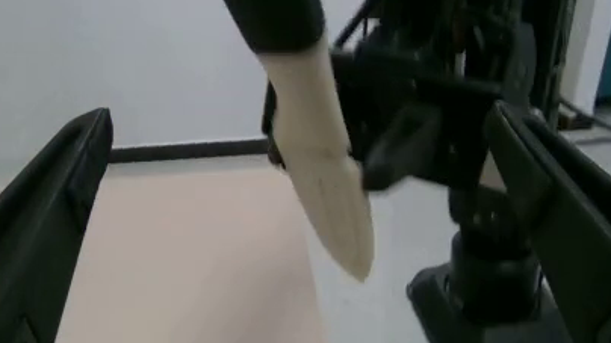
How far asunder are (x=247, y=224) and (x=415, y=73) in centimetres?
59.2

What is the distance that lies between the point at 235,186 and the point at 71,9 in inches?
47.70

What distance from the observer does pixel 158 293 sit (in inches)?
25.32

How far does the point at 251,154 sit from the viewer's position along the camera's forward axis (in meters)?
2.188

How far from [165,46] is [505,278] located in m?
1.651

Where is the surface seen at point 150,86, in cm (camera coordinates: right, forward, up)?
(-61.0, 189.3, 33.2)

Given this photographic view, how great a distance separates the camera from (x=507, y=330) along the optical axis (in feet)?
1.629

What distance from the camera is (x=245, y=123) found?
2.103 metres

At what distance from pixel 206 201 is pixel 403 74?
0.649 metres

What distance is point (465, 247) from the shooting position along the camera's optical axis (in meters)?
0.479

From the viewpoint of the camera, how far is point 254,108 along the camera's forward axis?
207.3 cm

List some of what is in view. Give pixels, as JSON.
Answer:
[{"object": "utensil", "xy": [283, 53]}]

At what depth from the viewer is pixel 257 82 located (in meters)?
2.027

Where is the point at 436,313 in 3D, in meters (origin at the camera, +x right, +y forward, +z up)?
(0.134, 0.533, -0.147)

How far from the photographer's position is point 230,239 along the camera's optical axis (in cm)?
75.2
